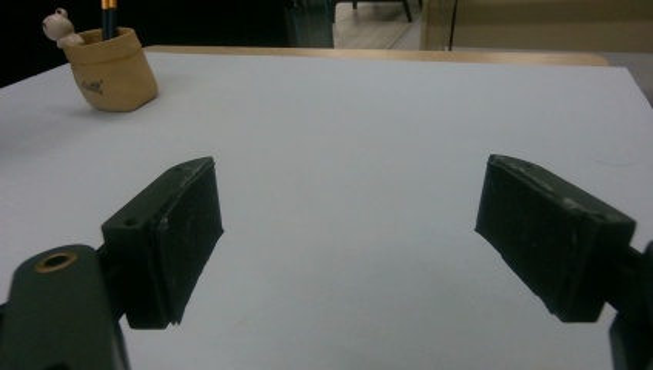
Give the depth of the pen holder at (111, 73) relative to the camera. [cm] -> 35.9
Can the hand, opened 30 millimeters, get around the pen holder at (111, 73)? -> No
